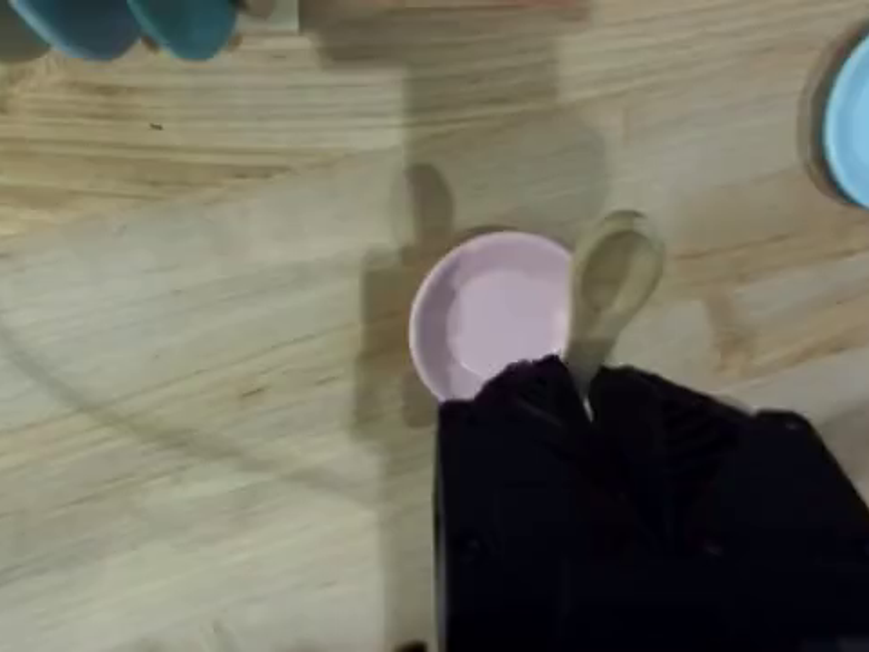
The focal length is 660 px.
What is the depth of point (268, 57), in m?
0.237
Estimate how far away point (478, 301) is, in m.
0.270
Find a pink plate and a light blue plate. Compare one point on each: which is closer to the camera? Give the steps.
Pink plate: at (489, 310), depth ≈ 27.2 cm
Light blue plate: at (87, 28), depth ≈ 15.5 cm
Compare the depths: 15.5 < 27.2
Answer: light blue plate
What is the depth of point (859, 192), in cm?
27.6
